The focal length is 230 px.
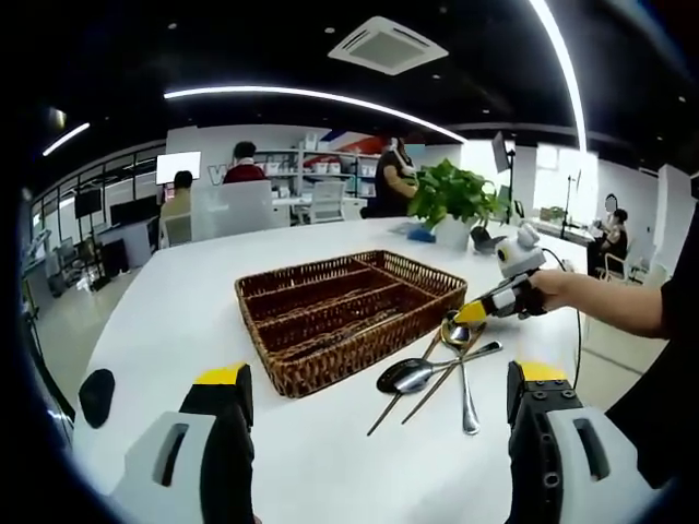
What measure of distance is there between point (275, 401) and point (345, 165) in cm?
440.4

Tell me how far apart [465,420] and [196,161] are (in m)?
3.166

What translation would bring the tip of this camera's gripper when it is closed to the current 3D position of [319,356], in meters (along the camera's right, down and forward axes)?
(-0.047, 0.036, 0.087)

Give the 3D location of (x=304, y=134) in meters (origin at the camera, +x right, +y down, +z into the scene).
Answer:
(-1.363, -2.772, 4.086)

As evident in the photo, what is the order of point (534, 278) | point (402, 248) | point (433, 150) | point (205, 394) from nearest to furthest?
point (205, 394), point (534, 278), point (402, 248), point (433, 150)

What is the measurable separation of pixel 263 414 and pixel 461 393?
0.217 meters

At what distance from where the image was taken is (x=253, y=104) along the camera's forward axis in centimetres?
305.7

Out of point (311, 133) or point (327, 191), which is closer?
point (327, 191)

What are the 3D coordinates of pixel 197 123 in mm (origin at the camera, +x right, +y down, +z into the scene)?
(-3369, -2816, 2863)

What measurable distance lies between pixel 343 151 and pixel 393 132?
1.249 m

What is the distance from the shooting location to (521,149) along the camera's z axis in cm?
375.7

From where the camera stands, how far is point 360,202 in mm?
3050

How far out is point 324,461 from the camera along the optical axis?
145mm

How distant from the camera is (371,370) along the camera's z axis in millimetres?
261

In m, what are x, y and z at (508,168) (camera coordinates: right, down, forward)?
(1.180, -0.848, 1.576)

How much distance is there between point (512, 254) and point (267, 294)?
0.391m

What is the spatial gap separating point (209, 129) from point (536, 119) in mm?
6203

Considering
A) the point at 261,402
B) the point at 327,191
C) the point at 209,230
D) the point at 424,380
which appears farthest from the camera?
the point at 327,191

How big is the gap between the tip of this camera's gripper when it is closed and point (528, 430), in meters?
0.094

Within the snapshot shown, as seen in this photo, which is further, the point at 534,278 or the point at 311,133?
the point at 311,133

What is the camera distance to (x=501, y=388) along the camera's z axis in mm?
219

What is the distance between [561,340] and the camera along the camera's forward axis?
0.287 meters

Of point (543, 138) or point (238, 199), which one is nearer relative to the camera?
point (238, 199)

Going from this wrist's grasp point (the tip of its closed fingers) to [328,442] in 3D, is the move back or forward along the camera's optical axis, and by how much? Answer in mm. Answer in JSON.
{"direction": "forward", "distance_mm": 41}

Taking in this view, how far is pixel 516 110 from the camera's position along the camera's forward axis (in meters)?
2.710

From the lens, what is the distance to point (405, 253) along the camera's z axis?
28.28 inches

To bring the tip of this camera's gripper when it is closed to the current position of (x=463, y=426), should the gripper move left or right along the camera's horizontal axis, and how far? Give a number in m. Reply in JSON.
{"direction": "right", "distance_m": 0.097}
